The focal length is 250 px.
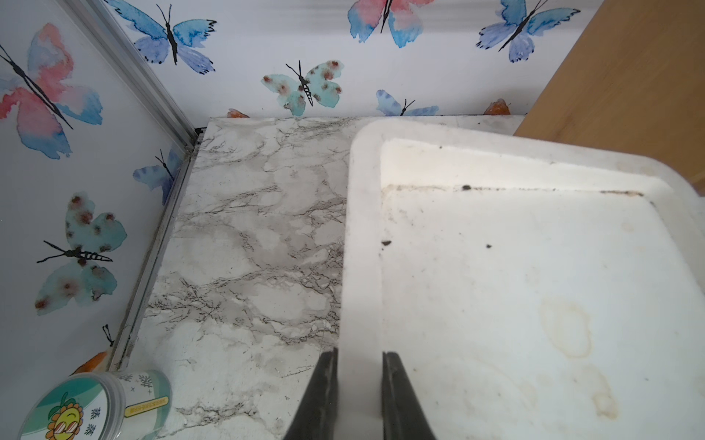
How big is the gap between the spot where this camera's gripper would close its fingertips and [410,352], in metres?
0.025

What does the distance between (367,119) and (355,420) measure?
0.511 meters

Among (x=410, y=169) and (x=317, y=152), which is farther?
(x=317, y=152)

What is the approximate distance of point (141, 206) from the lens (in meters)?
0.435

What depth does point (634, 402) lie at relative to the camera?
0.334ft

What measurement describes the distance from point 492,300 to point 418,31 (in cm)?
42.3

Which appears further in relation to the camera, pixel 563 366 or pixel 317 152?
pixel 317 152

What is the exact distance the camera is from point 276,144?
1.579ft

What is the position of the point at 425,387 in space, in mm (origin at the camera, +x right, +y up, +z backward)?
(28, -62, -100)

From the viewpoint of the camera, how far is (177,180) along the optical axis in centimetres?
49.4

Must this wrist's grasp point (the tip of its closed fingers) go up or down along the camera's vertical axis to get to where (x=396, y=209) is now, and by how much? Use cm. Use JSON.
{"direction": "up", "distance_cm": 5.7}

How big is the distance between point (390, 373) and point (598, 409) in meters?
0.098

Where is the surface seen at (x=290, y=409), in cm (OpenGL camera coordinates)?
(-7.9, -21.2, -30.0)

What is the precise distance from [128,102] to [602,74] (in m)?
0.614

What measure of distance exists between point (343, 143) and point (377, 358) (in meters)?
0.448

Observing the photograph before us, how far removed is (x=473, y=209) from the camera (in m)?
0.134

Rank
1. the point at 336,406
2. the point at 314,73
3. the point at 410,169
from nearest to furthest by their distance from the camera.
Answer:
1. the point at 336,406
2. the point at 410,169
3. the point at 314,73

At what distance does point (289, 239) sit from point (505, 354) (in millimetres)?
337

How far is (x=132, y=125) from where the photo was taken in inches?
16.29

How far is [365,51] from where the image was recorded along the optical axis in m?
0.410

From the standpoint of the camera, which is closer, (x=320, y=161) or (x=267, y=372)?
(x=267, y=372)

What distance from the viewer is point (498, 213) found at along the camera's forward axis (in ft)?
0.439

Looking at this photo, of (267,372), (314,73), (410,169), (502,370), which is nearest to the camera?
(502,370)

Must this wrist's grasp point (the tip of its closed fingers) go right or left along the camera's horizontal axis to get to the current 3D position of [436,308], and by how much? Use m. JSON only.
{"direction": "right", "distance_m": 0.037}

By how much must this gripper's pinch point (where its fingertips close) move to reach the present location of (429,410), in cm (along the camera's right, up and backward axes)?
(2.9, -1.8, -0.2)

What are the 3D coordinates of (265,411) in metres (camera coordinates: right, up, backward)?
(-0.110, -0.214, -0.299)

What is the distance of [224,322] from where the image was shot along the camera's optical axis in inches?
13.48
